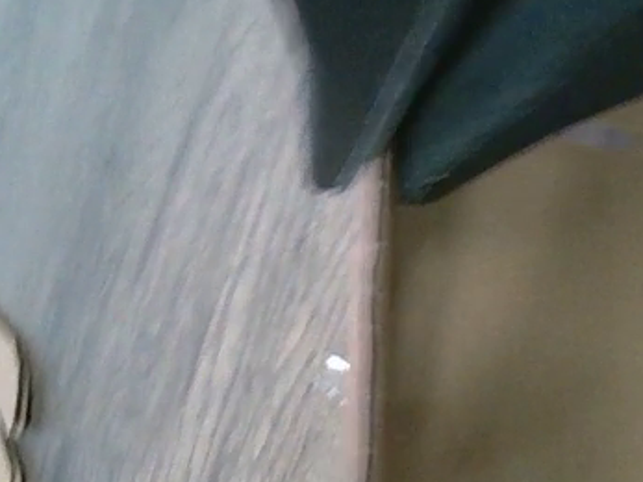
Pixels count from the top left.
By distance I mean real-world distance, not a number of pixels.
Going straight from the spot at [17, 117] to the spot at [547, 195] covers 17.1 in.
The Euclidean distance from the spot at [630, 312] to the spot at [43, 110] measures 16.2 in.
The spot at [547, 195] lies at roughly 5.6 in from the camera.
The spot at [43, 110] appears at a camera distance of 18.7 in.
The estimated distance from the spot at [151, 316] to the spot at [106, 91] is 5.2 in.
The spot at [632, 445] appears at a camera distance of 5.7 in.
The z-distance from the camera to the spot at [17, 117] is 19.8 in.
